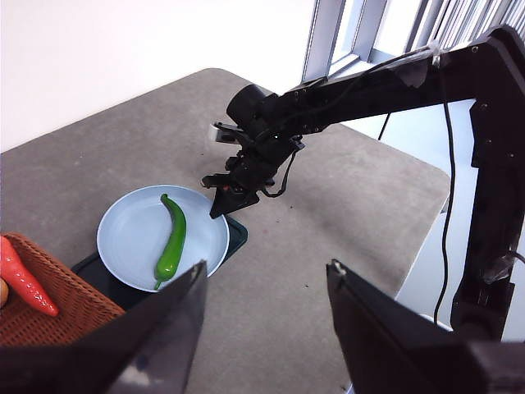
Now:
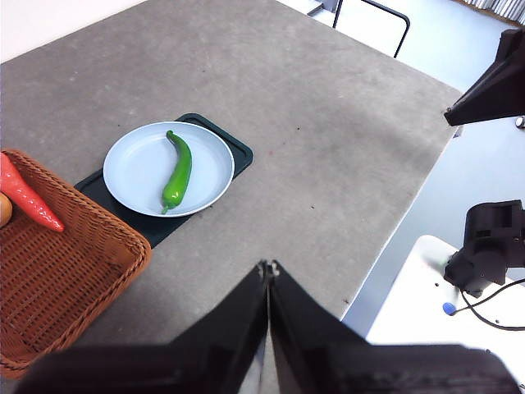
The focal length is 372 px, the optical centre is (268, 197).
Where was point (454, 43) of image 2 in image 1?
[435, 121]
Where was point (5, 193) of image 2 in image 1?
[3, 277]
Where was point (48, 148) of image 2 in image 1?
[49, 230]
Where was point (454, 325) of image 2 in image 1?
out of view
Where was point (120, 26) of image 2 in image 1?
[125, 114]
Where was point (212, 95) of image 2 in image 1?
hidden
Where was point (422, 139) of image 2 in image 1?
[410, 217]
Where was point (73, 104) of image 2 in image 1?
[76, 187]
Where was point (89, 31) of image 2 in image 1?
[95, 119]
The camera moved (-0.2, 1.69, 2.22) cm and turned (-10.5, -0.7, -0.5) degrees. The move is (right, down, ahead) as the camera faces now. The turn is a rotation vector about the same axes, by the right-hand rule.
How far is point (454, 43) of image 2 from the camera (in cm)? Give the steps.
Match in image 1: (435, 121)
Lens distortion: small
Without the rotation = (435, 121) rotated by (10.5, 0.7, 0.5) degrees = (451, 47)
Disparity in y = 47 − 43 = 4 px, too small to triangulate
Depth ≈ 257.6 cm
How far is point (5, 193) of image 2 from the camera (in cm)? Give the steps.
Match in image 1: (3, 277)
Lens distortion: small
Without the rotation = (3, 277) rotated by (10.5, 0.7, 0.5) degrees = (15, 205)
Disparity in y = 205 − 193 = 12 px
Pixels from centre = 205 − 197 = 8 px
Depth = (focal length × move down − pixels from centre × move ahead) / disparity = (372 × 1.69 − 8 × 2.22) / 12 = (628.68 − 17.76) / 12 = 610.92 / 12 = 50.9 cm
